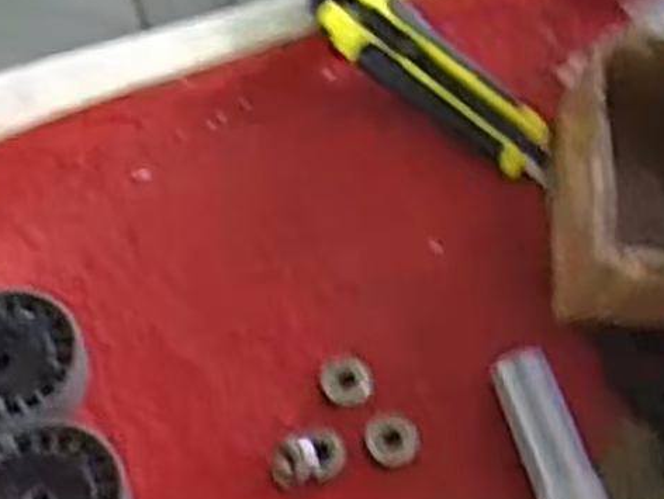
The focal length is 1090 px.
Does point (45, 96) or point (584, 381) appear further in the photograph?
point (45, 96)

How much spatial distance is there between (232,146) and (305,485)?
0.605 feet

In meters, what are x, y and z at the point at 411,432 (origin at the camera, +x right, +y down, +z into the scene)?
(0.033, 0.075, 0.446)

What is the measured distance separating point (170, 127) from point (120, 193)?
0.046 m

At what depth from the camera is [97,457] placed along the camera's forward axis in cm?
42.2

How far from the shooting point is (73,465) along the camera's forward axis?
1.383 feet

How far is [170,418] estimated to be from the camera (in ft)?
1.504

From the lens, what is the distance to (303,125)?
0.551 m

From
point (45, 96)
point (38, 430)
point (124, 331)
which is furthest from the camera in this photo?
point (45, 96)

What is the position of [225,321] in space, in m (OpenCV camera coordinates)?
(-0.048, 0.032, 0.488)

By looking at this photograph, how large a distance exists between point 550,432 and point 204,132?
0.762 feet

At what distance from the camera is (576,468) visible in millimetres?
422

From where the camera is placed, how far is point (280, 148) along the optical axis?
54.2 centimetres

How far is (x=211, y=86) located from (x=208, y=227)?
0.250 ft

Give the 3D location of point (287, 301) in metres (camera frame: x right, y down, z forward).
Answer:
(-0.020, 0.024, 0.493)

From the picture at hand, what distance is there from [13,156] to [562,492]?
30.3 cm

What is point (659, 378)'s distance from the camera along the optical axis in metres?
0.460

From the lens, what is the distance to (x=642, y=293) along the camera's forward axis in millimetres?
441

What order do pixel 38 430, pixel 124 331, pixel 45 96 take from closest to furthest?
1. pixel 38 430
2. pixel 124 331
3. pixel 45 96

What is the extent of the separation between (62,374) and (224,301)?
82 mm

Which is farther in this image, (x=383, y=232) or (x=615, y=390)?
(x=383, y=232)

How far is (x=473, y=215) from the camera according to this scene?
518 millimetres

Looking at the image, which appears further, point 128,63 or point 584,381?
point 128,63
